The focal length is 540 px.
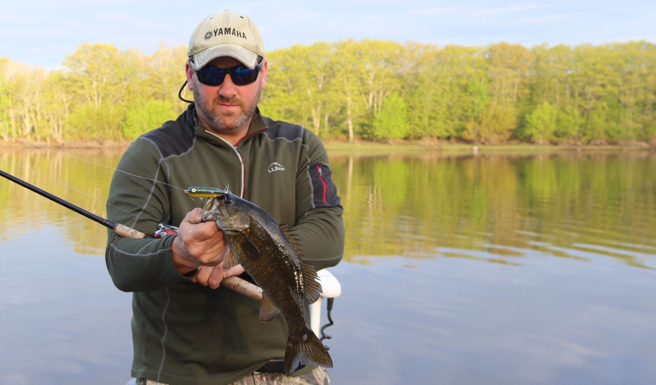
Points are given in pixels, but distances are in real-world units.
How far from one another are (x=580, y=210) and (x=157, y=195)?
53.2ft

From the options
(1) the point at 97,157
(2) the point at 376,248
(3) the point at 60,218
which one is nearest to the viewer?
(2) the point at 376,248

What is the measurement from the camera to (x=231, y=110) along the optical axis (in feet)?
8.18

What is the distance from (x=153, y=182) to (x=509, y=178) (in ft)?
86.7

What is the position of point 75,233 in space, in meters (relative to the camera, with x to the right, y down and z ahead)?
(-5.45, 0.88, 11.68)

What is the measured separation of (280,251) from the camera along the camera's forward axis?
2.03 metres

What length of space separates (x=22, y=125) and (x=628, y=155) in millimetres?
63915

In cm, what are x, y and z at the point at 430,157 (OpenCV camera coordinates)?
(919, -313, 4862)

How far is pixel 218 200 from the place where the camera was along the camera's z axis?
183cm

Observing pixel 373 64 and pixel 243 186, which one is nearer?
pixel 243 186

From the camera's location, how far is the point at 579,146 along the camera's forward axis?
68.8m

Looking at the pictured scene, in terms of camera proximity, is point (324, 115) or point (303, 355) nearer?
point (303, 355)

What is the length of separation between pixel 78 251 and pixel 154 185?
8.52m

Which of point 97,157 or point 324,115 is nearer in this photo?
point 97,157

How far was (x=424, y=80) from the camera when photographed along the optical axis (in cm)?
6775

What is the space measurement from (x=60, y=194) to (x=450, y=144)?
5718 cm

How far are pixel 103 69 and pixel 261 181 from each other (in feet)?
220

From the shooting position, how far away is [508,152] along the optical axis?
61219mm

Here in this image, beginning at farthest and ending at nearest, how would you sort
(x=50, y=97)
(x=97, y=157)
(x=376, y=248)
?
1. (x=50, y=97)
2. (x=97, y=157)
3. (x=376, y=248)

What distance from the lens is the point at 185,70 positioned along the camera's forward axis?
8.65 ft

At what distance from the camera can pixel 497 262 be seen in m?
9.63

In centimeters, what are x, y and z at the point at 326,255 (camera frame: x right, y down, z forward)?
(-1, 29, 245)

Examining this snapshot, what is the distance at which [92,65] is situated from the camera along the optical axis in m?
62.3
